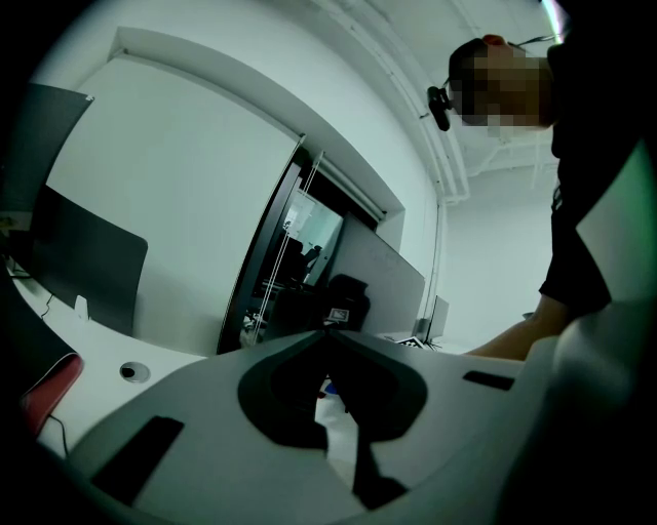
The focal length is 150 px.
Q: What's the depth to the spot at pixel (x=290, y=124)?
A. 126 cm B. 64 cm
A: B
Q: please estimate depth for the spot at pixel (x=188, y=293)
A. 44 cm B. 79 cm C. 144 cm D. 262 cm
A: A
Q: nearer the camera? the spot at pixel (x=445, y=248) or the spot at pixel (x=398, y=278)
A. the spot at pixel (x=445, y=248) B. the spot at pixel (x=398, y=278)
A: B
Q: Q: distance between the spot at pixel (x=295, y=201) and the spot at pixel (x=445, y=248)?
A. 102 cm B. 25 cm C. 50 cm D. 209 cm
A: D
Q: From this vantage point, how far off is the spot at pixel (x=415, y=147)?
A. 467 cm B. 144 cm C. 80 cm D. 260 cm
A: B
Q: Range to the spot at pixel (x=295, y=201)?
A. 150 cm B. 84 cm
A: B
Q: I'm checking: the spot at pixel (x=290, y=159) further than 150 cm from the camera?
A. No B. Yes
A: A
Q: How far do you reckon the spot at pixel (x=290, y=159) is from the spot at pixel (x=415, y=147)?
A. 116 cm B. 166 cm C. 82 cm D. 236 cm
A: B
